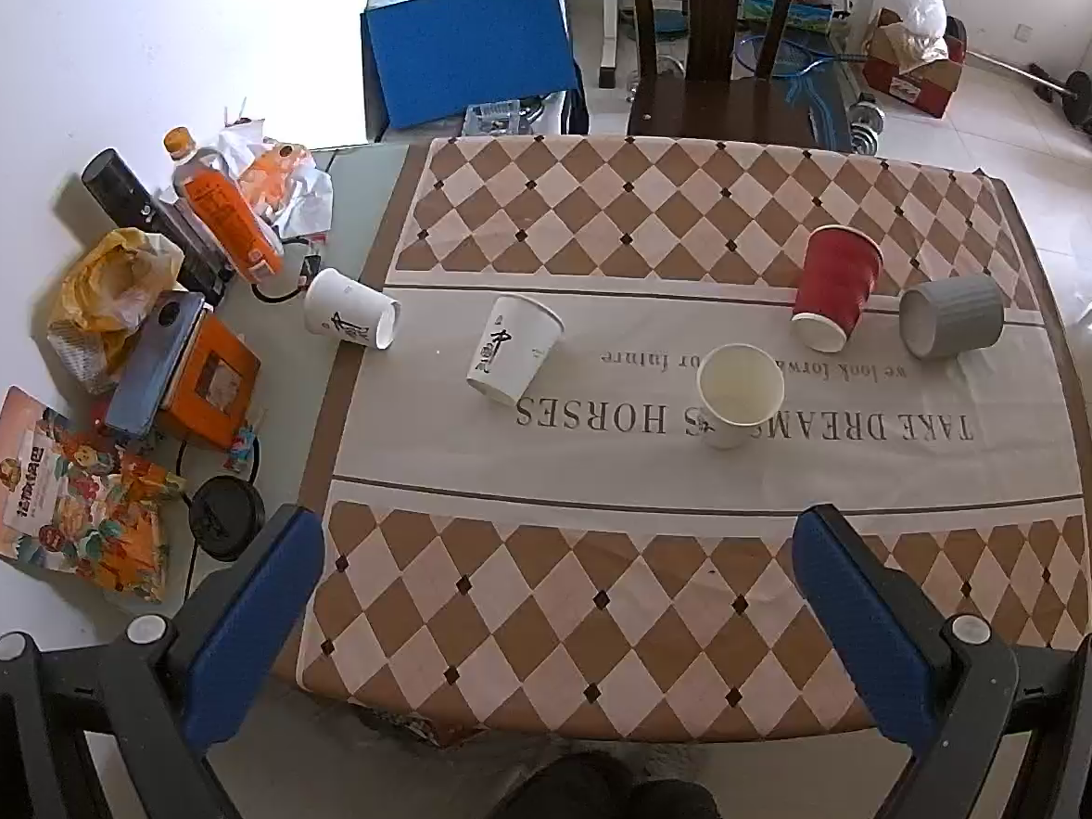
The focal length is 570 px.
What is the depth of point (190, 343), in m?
0.483
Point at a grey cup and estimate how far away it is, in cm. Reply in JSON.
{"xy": [952, 316], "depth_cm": 47.5}
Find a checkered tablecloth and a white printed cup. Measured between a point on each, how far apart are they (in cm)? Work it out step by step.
Checkered tablecloth: pixel (643, 196), depth ≈ 67.3 cm
White printed cup: pixel (513, 349), depth ≈ 52.0 cm
Difference in the image plane ≈ 23.5 cm
Depth difference = 67.3 - 52.0 = 15.3 cm
Distance = √(difference in the image plane² + depth difference²) = √(23.5² + 15.3²) = 28.0 cm
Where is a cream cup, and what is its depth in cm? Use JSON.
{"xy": [739, 394], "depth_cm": 47.3}
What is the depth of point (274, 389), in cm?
58.8
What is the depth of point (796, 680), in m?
0.401
